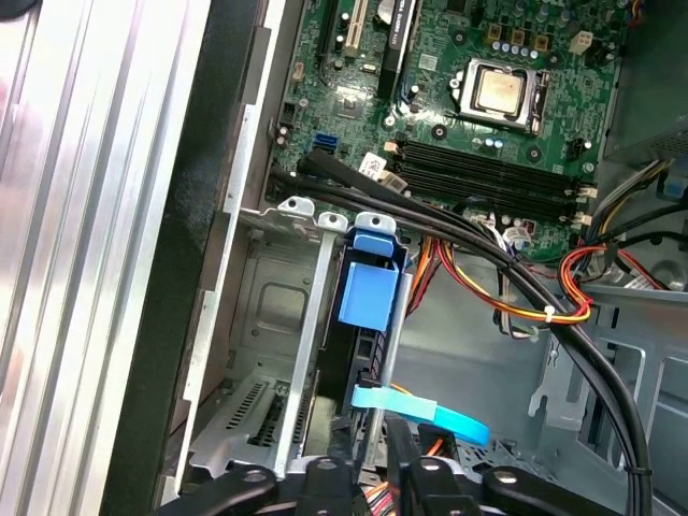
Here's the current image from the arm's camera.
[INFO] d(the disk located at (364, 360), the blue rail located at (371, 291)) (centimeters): 3.1
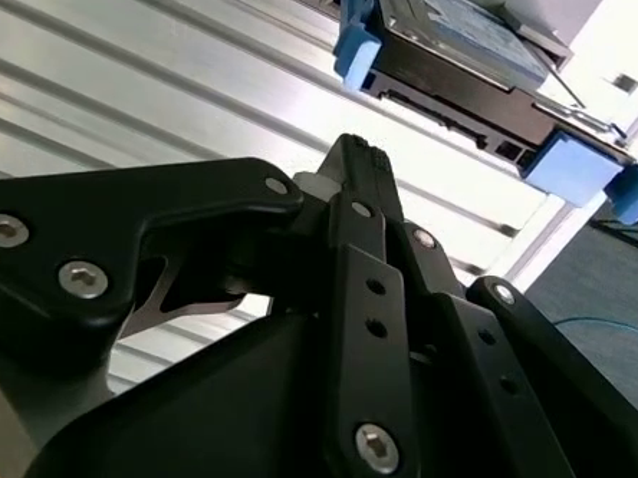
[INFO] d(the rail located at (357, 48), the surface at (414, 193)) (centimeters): 22.4
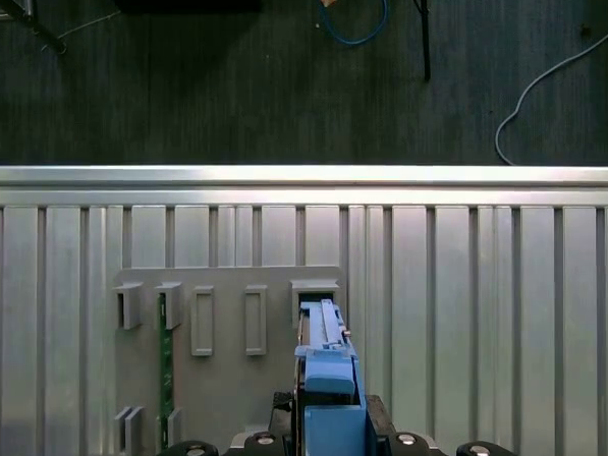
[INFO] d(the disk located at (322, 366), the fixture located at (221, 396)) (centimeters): 24.6
